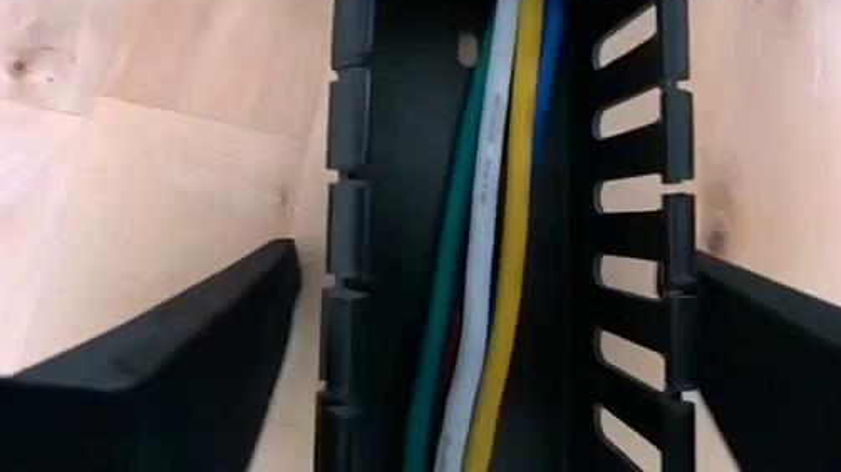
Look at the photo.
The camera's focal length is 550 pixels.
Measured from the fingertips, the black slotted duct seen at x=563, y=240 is 2 centimeters away.
